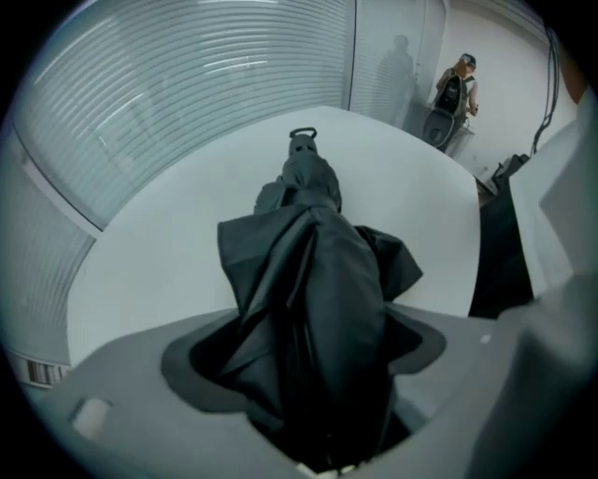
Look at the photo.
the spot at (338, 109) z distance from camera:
47.5 cm
